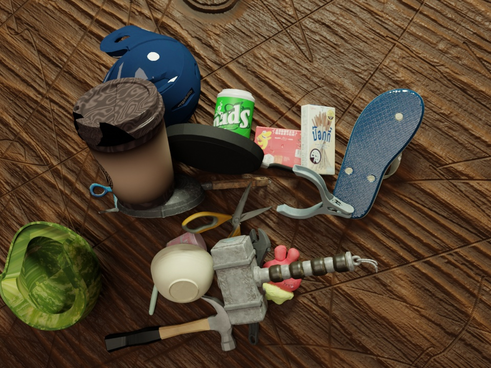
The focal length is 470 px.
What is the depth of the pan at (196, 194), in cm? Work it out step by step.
Opposite edges: (106, 211), (269, 182)
True size parallel to the image plane: about 37.6 cm
Size in the image = sqrt((269 - 106)^2 + (211 - 182)^2) = 166 px
Distance from the camera = focal length * true size / size in the image = 470 * 37.6 / 166 = 106.5 cm
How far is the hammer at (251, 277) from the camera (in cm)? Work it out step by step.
Opposite edges: (223, 302), (376, 261)
True size parallel to the image plane: about 32.7 cm
Size in the image = sqrt((376 - 223)^2 + (302 - 261)^2) = 158 px
Distance from the camera = focal length * true size / size in the image = 470 * 32.7 / 158 = 97.3 cm
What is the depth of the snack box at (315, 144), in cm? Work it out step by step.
Opposite edges: (318, 105), (318, 173)
True size parallel to the image plane: about 15.0 cm
Size in the image = 173 - 105 = 68 px
Distance from the camera = focal length * true size / size in the image = 470 * 15.0 / 68 = 103.7 cm
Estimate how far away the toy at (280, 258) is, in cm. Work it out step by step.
Opposite edges: (282, 245), (281, 304)
True size parallel to the image plane: about 13.3 cm
Size in the image = sqrt((282 - 281)^2 + (304 - 245)^2) = 59 px
Distance from the camera = focal length * true size / size in the image = 470 * 13.3 / 59 = 105.9 cm
